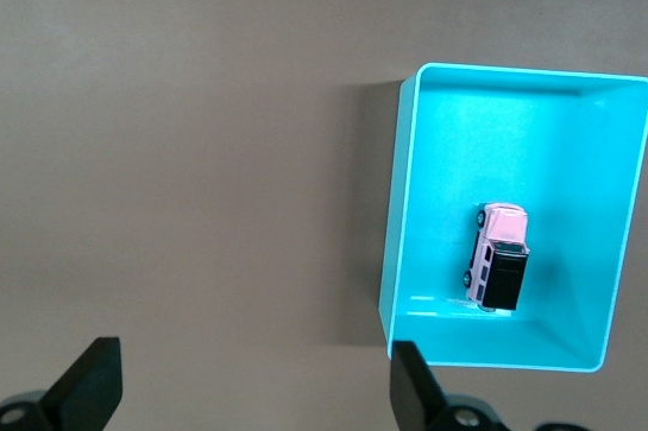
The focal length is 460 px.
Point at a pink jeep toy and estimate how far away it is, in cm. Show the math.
Pixel: (492, 281)
Endpoints: (486, 309), (509, 204)
Span in the image = √((509 - 486)² + (309 - 204)²) = 107 px
True span ≈ 12.8 cm
Distance from the camera = focal length × true span / span in the image = 460 × 12.8 / 107 = 55.0 cm
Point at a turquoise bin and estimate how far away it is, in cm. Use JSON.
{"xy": [551, 143], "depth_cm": 56.3}
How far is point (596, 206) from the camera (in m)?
0.531
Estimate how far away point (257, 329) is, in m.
0.597
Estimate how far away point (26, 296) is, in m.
0.587
